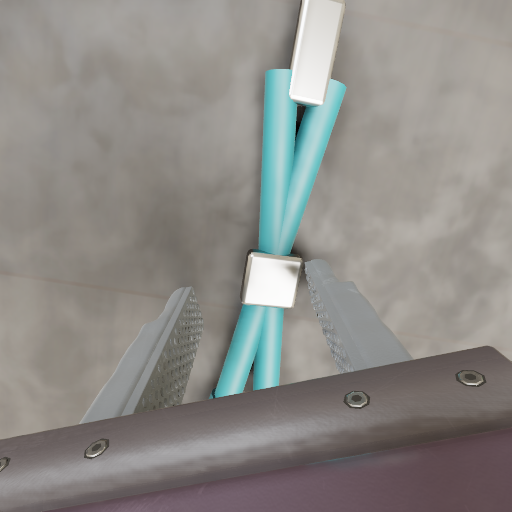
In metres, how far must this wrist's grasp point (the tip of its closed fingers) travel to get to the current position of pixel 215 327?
0.04

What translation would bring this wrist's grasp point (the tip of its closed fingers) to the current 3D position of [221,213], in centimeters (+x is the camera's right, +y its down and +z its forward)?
(-1.7, -4.4, 0.7)

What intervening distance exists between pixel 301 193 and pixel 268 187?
1.7cm

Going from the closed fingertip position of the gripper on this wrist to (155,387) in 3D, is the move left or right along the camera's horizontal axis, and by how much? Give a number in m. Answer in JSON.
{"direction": "left", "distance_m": 0.030}

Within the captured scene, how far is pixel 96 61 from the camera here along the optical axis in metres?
0.17

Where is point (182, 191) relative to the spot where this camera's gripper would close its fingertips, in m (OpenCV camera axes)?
(-0.038, -0.055, 0.004)

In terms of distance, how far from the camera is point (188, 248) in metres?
0.20

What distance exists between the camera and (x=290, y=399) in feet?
0.22

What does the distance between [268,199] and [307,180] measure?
2.1cm

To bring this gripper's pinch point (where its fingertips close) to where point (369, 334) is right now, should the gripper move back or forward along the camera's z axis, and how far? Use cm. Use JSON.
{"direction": "back", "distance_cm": 8.3}

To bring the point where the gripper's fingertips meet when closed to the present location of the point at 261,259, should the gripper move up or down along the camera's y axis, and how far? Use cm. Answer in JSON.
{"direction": "up", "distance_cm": 1.9}

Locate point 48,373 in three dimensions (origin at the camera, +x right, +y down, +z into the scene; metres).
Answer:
(-0.131, 0.074, 0.220)

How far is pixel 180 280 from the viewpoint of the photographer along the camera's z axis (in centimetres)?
20.3

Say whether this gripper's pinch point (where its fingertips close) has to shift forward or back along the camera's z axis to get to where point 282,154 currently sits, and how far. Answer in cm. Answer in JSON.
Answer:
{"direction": "back", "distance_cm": 2.0}

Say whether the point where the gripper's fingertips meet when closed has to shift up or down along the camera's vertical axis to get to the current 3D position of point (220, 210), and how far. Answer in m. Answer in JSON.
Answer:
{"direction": "up", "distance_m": 0.045}

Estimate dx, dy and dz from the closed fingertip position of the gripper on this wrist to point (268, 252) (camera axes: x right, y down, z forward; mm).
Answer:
(8, -22, -5)

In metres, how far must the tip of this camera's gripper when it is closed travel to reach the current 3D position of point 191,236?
0.05

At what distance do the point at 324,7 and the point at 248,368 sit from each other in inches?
7.15

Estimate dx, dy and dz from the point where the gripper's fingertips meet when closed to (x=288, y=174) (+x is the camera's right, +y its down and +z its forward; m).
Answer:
(0.017, -0.060, -0.015)

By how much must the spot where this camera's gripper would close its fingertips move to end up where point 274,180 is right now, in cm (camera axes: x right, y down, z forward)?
(1.1, -5.7, -1.6)
